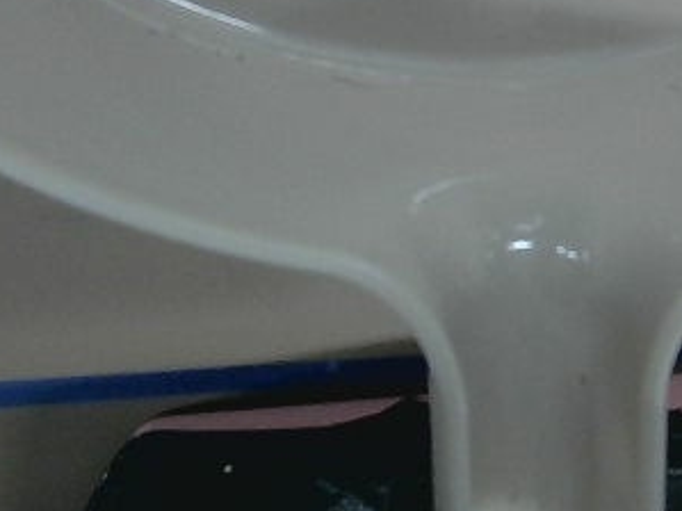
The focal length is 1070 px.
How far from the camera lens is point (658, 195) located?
15.9 centimetres

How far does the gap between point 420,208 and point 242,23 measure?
0.165ft

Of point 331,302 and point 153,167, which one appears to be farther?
point 331,302

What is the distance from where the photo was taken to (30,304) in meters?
0.32

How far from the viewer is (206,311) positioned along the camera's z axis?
32.6 cm

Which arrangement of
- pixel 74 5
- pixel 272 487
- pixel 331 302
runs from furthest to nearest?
1. pixel 331 302
2. pixel 272 487
3. pixel 74 5

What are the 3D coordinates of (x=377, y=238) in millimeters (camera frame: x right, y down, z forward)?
(5, -2, 156)

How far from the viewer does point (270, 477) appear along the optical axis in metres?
0.30

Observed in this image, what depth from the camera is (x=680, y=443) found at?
1.007 feet

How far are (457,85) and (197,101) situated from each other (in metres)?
0.04

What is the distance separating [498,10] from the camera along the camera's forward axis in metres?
0.18

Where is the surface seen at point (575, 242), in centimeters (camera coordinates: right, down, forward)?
(3.5, -0.2, 15.8)

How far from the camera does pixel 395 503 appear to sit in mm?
142

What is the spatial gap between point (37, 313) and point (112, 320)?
0.02 m

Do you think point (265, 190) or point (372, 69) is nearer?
point (265, 190)

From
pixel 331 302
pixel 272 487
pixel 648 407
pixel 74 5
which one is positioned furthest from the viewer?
pixel 331 302

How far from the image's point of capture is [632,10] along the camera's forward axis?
0.18 m

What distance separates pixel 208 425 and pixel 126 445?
0.084 feet

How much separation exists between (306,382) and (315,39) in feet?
0.56

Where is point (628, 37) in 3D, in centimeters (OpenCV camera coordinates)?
(5.0, -3.8, 18.1)

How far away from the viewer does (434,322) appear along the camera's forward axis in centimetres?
14.9

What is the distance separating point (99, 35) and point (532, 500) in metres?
0.10
